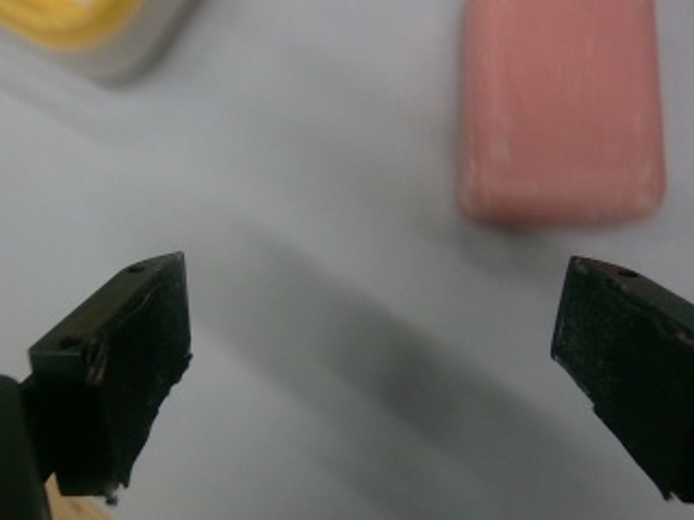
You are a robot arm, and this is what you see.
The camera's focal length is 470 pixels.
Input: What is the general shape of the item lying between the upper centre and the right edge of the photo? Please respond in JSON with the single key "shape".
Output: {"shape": "rounded rectangle"}
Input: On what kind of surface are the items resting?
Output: A plain, pale grey surface
Input: In terms of distance from the camera, does point <656, 408> exceed point <306, 33>? Return a boolean.
Output: False
Input: Tell me the distance from the viewpoint to the soap at <558, 107>.
Output: As far as I can tell, the soap at <558, 107> is 12.9 cm from the camera.
Input: Along the viewing direction, how far away is point <76, 94>?
Output: The camera is separated from point <76, 94> by 17.2 cm.
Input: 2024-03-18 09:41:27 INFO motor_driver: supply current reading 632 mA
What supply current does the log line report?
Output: 632 mA
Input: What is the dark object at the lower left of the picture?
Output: It is one of the black fingers of the gripper.
